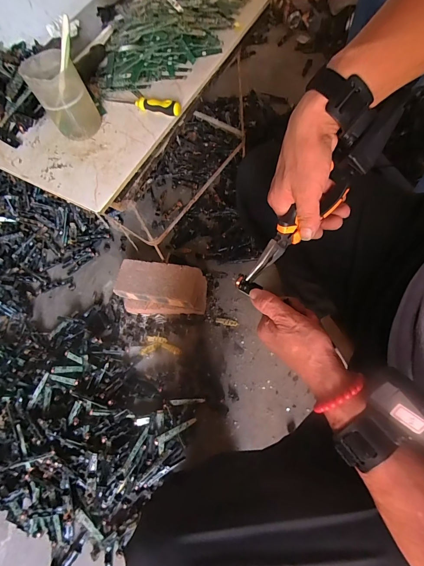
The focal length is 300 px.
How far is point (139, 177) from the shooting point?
1.592 feet

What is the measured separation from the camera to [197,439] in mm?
693

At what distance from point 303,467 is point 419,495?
0.096 m

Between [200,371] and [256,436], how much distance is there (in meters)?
0.194

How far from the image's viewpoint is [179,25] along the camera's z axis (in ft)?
1.698

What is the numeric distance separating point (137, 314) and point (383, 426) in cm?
67.2

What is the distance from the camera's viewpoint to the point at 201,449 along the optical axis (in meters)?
0.683

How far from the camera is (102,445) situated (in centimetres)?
66.3

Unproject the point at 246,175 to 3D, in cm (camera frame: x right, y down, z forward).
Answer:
(5.7, -17.6, 49.7)

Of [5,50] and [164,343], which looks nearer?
[164,343]

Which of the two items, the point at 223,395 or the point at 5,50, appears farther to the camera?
the point at 5,50

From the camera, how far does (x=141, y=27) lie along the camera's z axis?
53.0 cm

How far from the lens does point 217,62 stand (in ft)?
1.789

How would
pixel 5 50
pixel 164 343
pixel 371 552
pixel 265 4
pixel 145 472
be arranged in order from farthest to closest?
pixel 5 50 > pixel 164 343 > pixel 145 472 > pixel 265 4 > pixel 371 552

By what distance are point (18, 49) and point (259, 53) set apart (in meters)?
0.892

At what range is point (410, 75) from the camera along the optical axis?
275 mm

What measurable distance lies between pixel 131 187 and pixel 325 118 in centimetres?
30.3

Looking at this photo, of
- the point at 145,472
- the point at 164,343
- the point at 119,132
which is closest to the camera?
the point at 119,132

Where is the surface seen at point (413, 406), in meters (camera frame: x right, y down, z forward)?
(0.154, 0.095, 0.233)

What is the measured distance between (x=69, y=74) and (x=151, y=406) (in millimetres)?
663

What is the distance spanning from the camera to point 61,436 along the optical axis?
2.170 ft

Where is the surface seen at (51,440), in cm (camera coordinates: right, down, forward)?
(-34.4, 33.9, 65.4)
